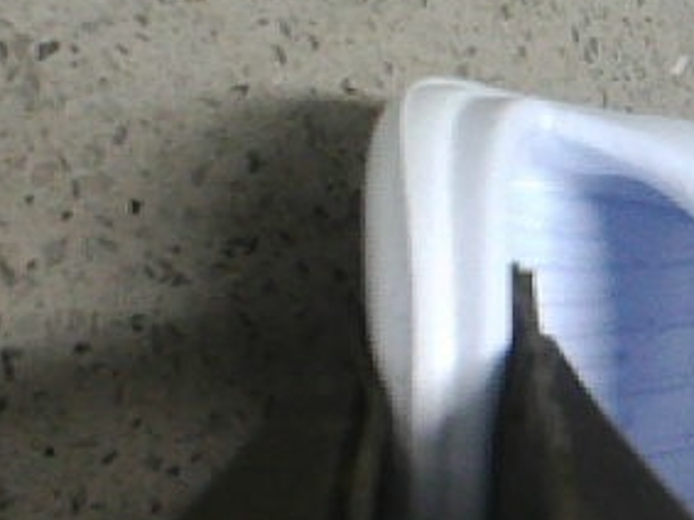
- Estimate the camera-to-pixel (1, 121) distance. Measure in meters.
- 0.144 m.
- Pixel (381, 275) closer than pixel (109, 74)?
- Yep.
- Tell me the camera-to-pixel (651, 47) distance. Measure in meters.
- 0.224 m.
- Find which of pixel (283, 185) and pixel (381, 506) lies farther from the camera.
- Pixel (283, 185).
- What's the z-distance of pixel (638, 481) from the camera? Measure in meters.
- 0.092 m.
